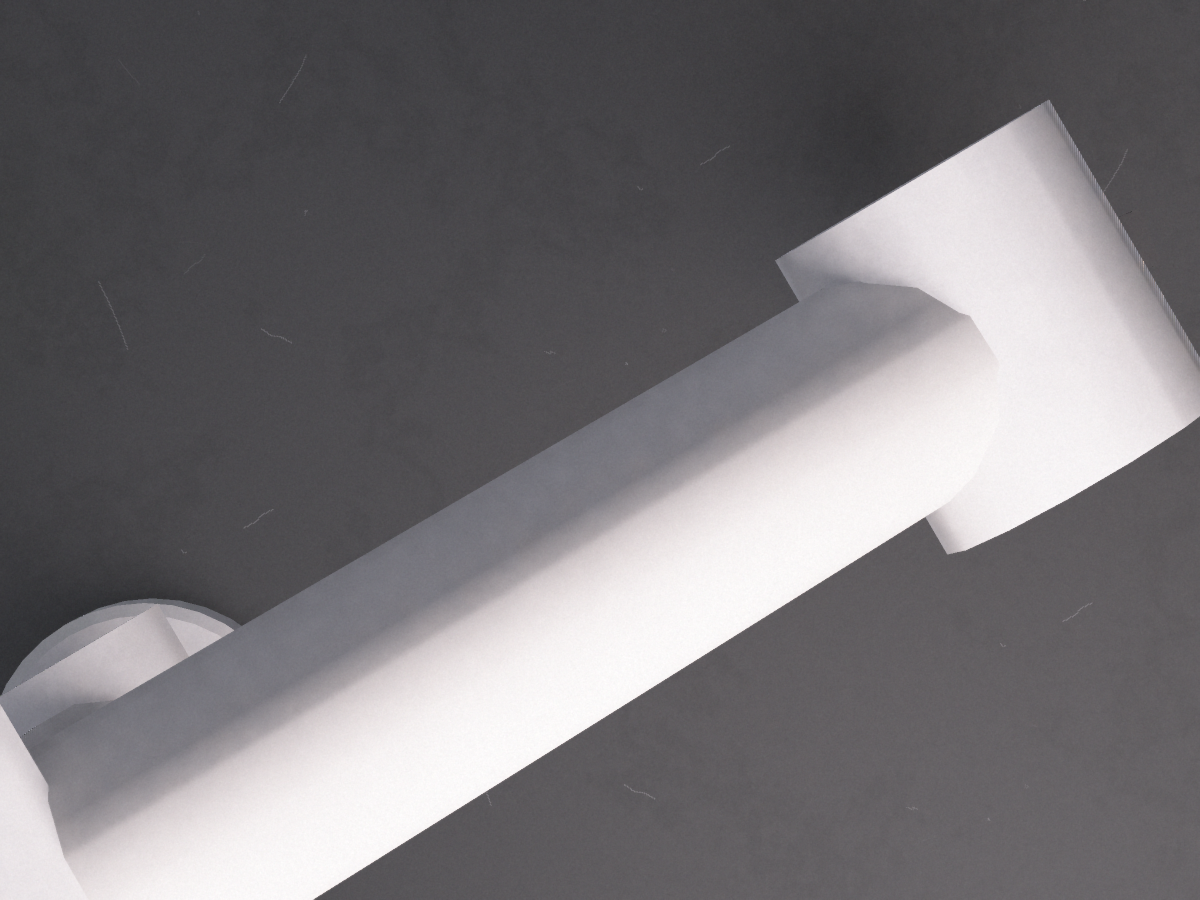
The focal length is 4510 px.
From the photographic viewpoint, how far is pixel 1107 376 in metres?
1.15

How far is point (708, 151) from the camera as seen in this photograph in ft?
5.14

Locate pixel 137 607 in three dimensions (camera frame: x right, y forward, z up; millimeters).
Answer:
(-158, 1539, -54)

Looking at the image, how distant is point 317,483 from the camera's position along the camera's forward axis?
157.0 cm

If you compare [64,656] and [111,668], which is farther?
[64,656]

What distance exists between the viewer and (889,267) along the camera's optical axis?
1.16 meters

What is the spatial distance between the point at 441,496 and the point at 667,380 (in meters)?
0.43

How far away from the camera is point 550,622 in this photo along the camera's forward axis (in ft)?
3.54

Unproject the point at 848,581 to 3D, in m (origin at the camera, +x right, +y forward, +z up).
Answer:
(0.087, 1.571, -0.046)

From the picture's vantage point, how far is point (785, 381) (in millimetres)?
1128

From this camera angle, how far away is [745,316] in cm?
156.8

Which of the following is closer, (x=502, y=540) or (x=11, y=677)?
(x=502, y=540)

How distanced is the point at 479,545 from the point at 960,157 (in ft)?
0.56

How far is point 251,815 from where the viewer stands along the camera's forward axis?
103.2cm

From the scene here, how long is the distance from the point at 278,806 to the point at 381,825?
0.107 ft

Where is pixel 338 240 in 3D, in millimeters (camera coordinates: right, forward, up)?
(-91, 1568, 73)

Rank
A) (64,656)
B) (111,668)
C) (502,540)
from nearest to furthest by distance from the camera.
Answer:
(502,540) < (111,668) < (64,656)

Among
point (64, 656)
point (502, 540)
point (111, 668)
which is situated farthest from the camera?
point (64, 656)

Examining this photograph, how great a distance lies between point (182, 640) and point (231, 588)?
0.04 m

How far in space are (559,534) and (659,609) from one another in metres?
0.03

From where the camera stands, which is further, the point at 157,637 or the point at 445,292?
the point at 445,292

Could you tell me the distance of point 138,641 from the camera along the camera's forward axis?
4.669ft

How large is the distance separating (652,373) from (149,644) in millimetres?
233
